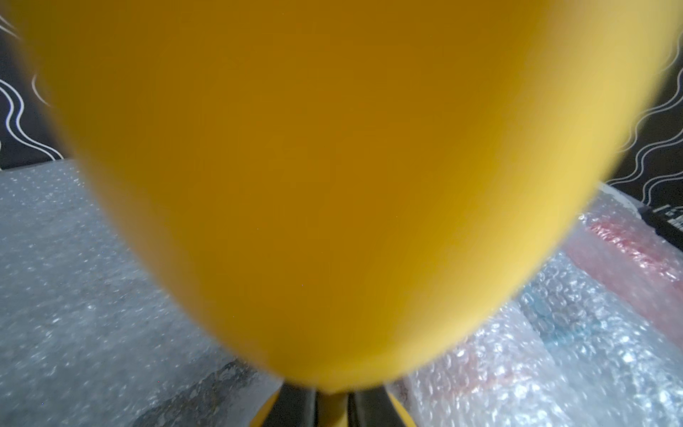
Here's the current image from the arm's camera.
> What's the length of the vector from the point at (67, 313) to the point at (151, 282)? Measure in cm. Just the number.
5.6
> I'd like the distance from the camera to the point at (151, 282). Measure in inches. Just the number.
8.5
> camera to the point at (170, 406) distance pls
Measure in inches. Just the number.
6.4
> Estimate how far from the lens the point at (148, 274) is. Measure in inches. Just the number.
8.7
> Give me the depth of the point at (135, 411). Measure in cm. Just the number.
15.9
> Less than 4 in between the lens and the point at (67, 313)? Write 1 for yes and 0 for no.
0
